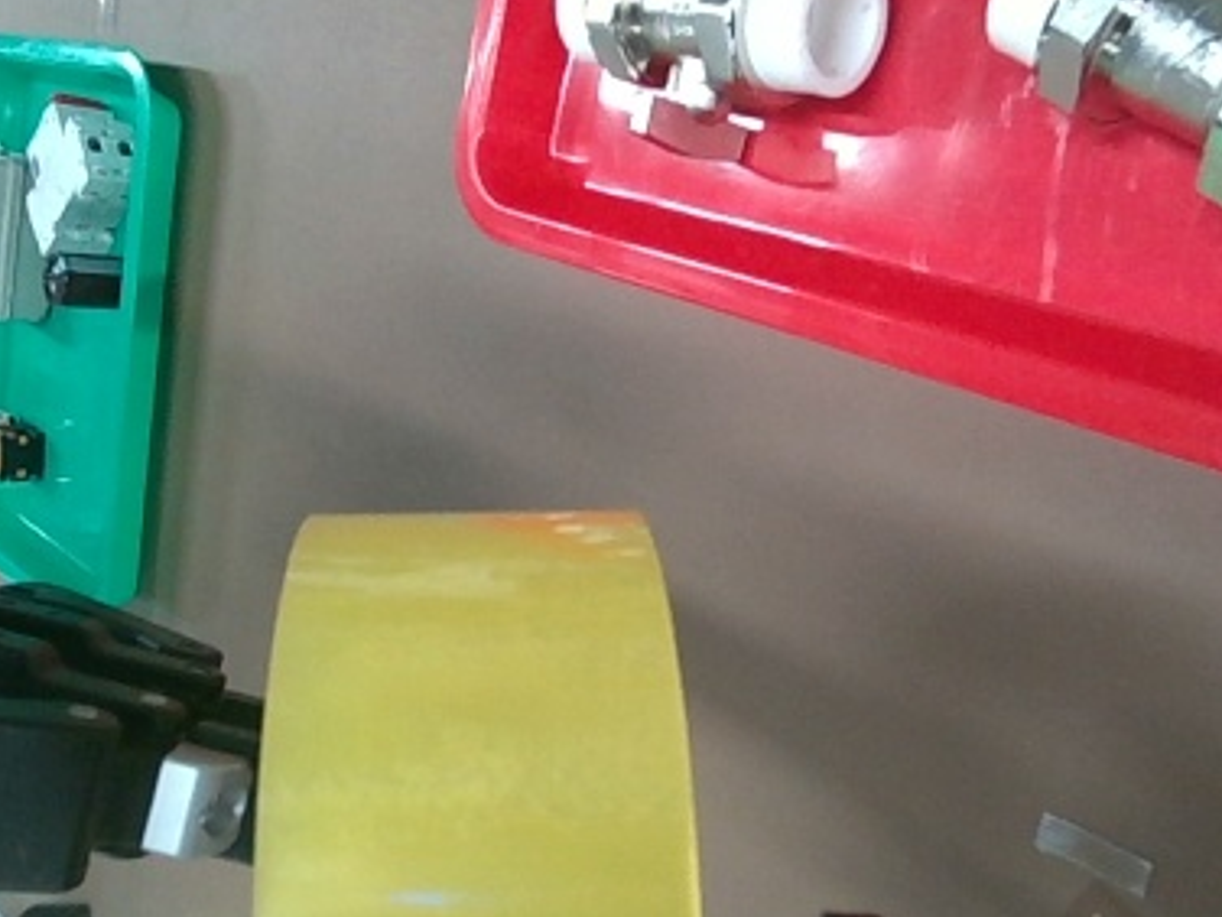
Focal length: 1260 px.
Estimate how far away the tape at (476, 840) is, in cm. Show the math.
True size ≈ 5.4 cm
Opposite edges: (258, 887), (697, 887)
Size in pixels = 697 - 258 = 439 px
Depth = focal length * true size / size in pixels = 1260 * 5.4 / 439 = 15.5 cm
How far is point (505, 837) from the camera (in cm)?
15.7
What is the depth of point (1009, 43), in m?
0.305
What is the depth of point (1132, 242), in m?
0.318
